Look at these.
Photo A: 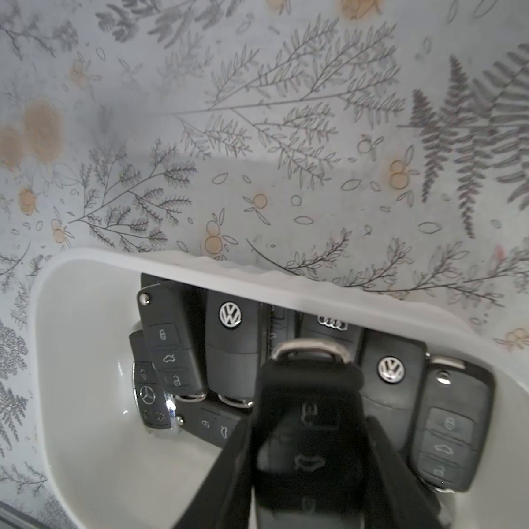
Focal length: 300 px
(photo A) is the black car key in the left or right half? right
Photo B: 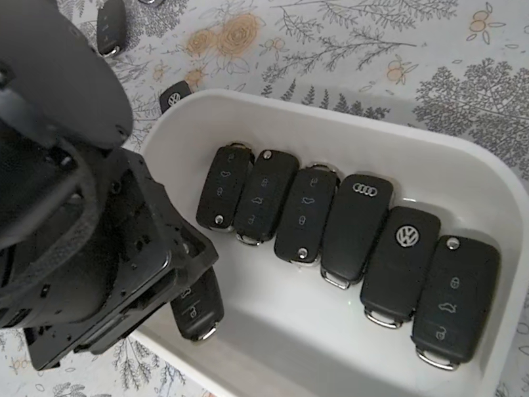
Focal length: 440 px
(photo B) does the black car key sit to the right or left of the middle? right
